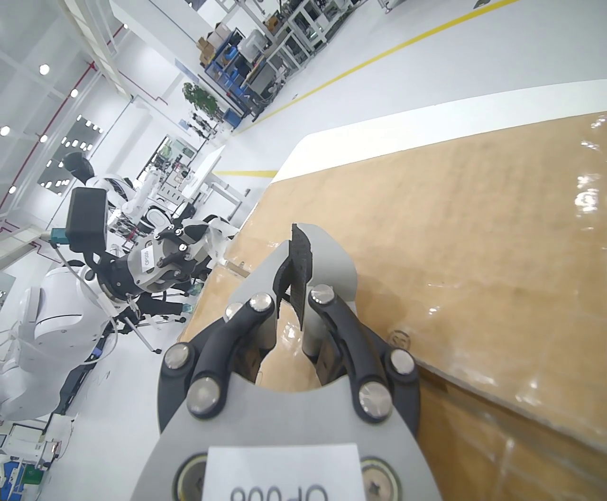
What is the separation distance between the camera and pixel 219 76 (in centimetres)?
506.2

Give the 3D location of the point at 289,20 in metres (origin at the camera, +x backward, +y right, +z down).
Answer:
(-3.641, -0.050, -3.820)

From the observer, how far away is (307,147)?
0.700m

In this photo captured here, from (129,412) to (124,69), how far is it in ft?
24.405

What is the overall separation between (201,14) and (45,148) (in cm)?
485.5

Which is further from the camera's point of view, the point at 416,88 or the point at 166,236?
the point at 416,88

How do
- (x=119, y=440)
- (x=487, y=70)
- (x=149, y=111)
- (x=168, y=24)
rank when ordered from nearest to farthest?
(x=487, y=70)
(x=119, y=440)
(x=168, y=24)
(x=149, y=111)

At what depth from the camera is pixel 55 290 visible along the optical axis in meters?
0.286

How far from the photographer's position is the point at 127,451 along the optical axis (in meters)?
1.789

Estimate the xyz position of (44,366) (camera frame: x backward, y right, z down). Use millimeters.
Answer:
(-272, -322, 160)

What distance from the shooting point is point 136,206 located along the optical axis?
5.564 ft

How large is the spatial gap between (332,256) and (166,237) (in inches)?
11.21

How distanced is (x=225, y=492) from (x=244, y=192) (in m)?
2.982

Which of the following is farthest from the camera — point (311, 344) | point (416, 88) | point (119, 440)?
point (119, 440)

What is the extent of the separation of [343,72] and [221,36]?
395.6 centimetres

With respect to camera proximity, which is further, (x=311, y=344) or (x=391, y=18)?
(x=391, y=18)

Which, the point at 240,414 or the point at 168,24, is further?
the point at 168,24

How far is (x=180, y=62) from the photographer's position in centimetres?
489.4

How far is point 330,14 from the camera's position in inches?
150.55

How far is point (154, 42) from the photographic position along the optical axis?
4.510 metres

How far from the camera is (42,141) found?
5.086 metres

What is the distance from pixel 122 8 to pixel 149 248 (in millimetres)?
6569

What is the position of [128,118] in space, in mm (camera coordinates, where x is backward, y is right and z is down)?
(-5759, -4286, -3285)
